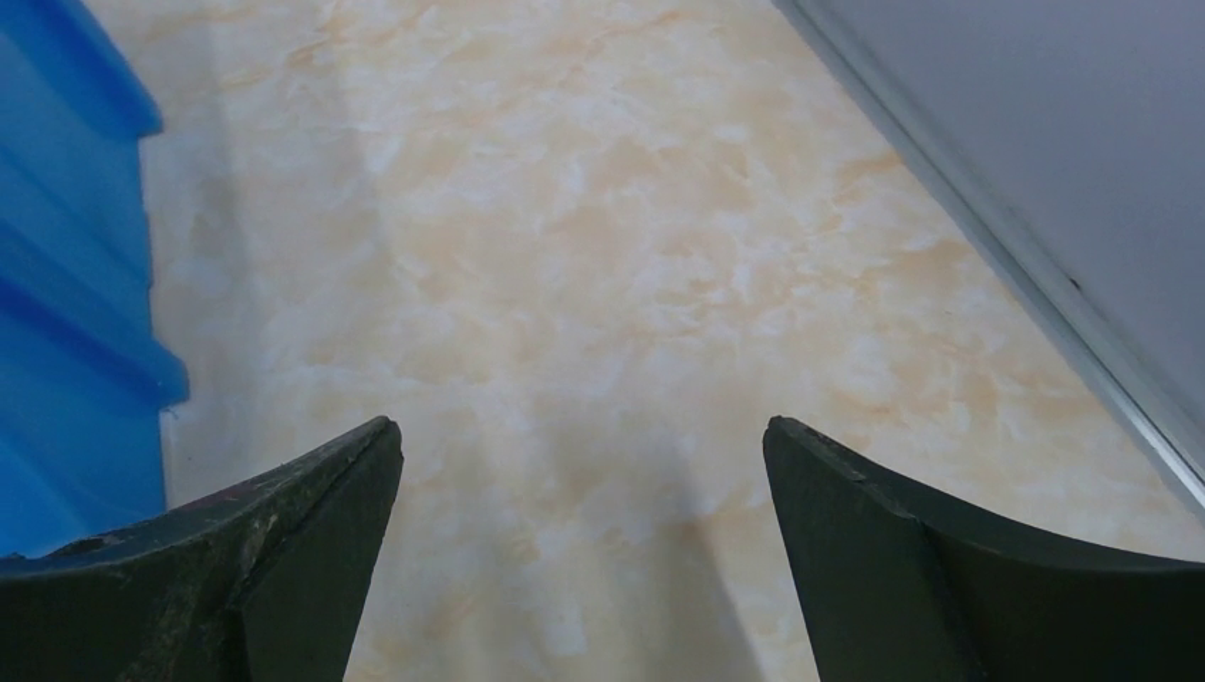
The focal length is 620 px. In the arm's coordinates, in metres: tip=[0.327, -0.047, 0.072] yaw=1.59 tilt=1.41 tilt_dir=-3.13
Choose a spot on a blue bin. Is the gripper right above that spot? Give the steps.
Blue bin: pixel (90, 372)
Spot straight below the gripper: (588, 499)
Error right in the image: about -0.140 m
Error up in the image: about 0.022 m
Image right, in the arm's axes = (cos(yaw), sin(yaw)) = (cos(1.59), sin(1.59)) = (-0.019, 1.000)
Image up, in the arm's axes = (-sin(yaw), cos(yaw)) = (-1.000, -0.019)
Move = error right * image right + error up * image up = -0.140 * (-0.019, 1.000) + 0.022 * (-1.000, -0.019) = (-0.019, -0.140) m
Goal = tip + move = (0.327, -0.047) + (-0.019, -0.140) = (0.308, -0.187) m
Length of the move = sqrt((-0.019)^2 + (-0.140)^2) = 0.141 m
Lined up (within 0.02 m)? 0.141 >= 0.02, so no
